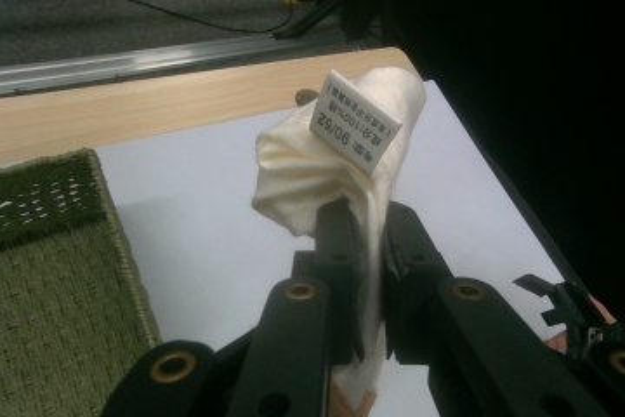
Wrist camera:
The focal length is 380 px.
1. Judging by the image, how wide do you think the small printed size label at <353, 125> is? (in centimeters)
It measures about 2.1 cm.
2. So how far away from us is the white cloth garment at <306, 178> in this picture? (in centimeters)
It's roughly 10.7 cm from the lens.
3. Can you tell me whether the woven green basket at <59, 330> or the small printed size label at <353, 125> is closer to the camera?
The small printed size label, I think.
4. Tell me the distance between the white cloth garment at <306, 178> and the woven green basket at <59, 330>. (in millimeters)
Looks like 357 mm.
